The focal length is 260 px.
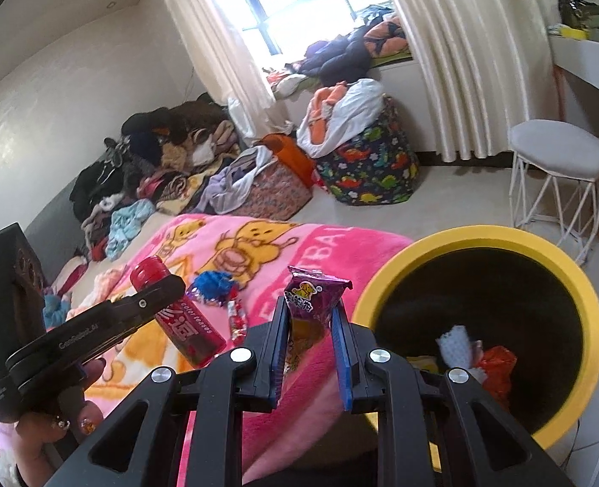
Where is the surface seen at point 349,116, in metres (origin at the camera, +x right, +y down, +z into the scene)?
(0.208, -0.536, 0.991)

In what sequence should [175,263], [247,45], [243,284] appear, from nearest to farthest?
[243,284] → [175,263] → [247,45]

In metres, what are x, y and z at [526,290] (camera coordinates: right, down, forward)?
(0.279, 0.059, 0.226)

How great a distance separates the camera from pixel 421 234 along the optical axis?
3.350 ft

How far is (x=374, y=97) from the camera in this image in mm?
980

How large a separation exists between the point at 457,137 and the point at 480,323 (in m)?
1.052

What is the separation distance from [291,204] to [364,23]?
1.244m

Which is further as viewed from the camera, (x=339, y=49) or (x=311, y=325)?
(x=339, y=49)

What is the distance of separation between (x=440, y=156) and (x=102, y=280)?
5.566 feet

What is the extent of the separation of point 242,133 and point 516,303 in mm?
1910

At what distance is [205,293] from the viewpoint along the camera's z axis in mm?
381

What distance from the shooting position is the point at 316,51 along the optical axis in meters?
1.373

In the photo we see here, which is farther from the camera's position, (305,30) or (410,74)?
(305,30)

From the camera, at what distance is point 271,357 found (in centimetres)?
8.1

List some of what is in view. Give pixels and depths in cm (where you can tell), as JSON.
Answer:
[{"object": "red wrapper", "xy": [496, 364], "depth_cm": 27.3}, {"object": "purple snack wrapper", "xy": [311, 302], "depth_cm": 10.7}, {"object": "yellow-rimmed trash bin", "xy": [472, 239], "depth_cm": 26.0}, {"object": "white stool", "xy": [557, 154]}, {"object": "white scrap", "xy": [453, 341], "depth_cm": 31.0}]

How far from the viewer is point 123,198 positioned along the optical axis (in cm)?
145.0

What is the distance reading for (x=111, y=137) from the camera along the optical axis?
69.47 inches

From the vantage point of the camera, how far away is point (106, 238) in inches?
48.67
